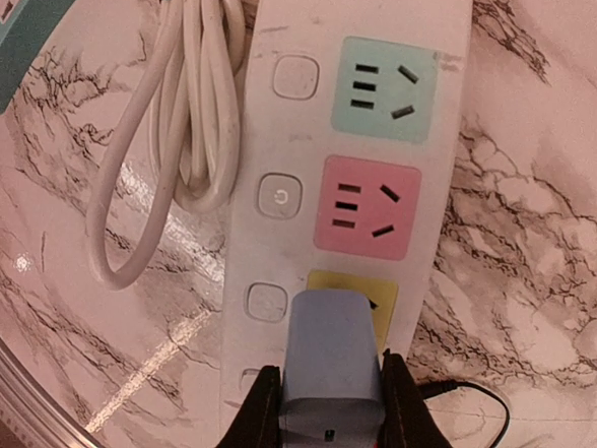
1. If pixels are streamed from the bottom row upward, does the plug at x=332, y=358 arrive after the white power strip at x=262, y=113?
No.
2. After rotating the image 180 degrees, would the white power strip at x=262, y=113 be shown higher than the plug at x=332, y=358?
No.
